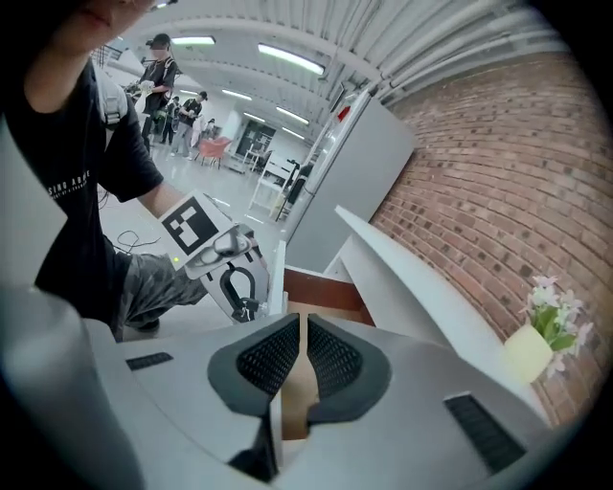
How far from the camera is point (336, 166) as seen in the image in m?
0.926

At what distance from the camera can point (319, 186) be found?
0.991 meters

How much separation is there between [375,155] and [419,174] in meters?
0.360

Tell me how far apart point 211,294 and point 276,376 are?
6.21 inches

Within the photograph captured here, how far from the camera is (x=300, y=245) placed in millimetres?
1200

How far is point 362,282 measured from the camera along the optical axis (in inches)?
9.04

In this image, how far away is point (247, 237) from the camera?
0.681 ft

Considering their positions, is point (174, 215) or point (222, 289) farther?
point (222, 289)

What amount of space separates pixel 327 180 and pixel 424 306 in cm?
101.7

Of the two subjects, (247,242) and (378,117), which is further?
(378,117)

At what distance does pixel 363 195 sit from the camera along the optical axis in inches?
41.04

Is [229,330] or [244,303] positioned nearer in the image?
[229,330]

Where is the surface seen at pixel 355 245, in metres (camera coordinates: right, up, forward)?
(0.102, -0.005, 0.286)

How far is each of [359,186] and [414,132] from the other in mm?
907

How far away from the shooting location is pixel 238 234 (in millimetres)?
186

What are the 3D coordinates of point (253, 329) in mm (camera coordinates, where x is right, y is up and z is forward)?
(-32, -53, 78)

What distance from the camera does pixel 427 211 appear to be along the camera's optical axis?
0.720m

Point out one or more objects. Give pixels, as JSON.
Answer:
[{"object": "tan drawer floor", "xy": [295, 401]}]
